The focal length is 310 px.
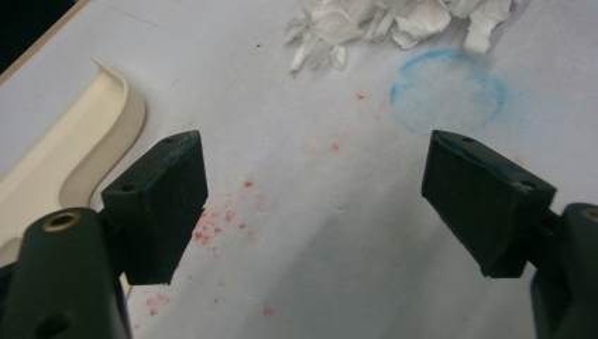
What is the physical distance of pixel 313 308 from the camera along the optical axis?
11.3cm

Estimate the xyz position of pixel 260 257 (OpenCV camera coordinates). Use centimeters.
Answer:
(-1.7, 3.7, 13.0)

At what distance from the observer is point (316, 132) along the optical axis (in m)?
0.149

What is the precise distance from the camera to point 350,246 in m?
0.119

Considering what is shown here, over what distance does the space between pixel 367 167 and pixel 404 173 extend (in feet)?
0.050

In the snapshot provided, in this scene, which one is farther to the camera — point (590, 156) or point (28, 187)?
point (28, 187)

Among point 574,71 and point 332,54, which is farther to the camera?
point 332,54

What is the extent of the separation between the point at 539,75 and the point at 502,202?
0.088 m

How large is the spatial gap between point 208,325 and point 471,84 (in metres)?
0.151

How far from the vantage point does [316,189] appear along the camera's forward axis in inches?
5.32

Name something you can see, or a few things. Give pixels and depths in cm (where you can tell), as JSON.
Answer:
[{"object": "faint blue ring", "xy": [446, 88]}, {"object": "dustpan", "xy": [62, 161], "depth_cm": 21.2}, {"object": "scraps", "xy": [395, 21], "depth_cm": 15.9}]

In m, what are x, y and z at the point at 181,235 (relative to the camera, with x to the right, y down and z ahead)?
(-0.034, 0.019, 0.088)

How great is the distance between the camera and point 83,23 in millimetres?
314

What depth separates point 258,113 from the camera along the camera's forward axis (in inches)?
6.62

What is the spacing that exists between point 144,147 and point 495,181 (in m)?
0.185

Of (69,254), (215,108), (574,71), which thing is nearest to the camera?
(69,254)

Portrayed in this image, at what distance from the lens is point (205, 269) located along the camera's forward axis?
0.136m

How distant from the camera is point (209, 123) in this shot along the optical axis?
0.585ft
